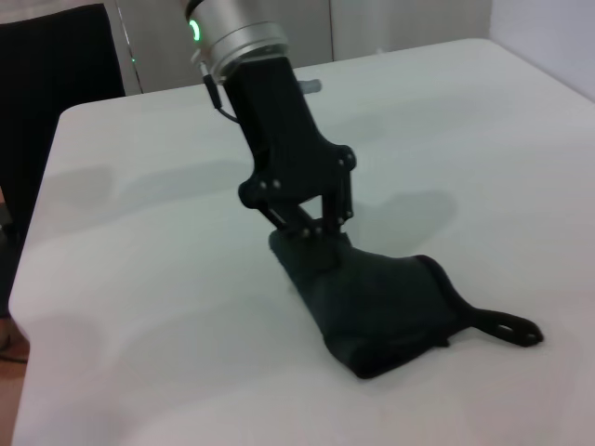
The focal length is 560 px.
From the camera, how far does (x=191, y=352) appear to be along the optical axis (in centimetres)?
37.5

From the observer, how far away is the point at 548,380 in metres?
0.34

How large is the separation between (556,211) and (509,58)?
0.33 m

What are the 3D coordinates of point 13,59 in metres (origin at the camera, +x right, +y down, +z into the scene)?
(-0.609, -0.346, 1.193)

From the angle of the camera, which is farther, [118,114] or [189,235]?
[118,114]

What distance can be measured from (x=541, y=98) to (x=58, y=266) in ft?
1.72

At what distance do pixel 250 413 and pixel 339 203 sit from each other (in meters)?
0.14

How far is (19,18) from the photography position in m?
1.26

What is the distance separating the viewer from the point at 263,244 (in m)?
0.46

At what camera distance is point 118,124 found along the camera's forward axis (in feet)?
2.17

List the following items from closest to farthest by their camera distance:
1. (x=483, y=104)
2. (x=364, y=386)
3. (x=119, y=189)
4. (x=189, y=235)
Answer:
(x=364, y=386) → (x=189, y=235) → (x=119, y=189) → (x=483, y=104)

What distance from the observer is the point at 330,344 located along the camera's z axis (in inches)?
14.43

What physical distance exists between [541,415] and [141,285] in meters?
0.29

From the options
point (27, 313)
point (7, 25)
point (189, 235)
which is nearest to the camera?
point (27, 313)

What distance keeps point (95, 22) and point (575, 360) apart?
4.455 feet

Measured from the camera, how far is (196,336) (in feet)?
1.27

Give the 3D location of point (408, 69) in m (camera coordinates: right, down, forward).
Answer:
(0.133, -0.198, 0.720)

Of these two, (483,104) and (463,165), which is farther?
(483,104)

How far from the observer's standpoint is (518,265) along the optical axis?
41.9 centimetres

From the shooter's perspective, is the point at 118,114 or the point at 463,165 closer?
the point at 463,165

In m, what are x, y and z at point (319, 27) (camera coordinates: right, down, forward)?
(0.046, -0.581, 1.667)

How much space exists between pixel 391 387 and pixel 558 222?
0.700ft

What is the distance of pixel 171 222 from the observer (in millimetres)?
496
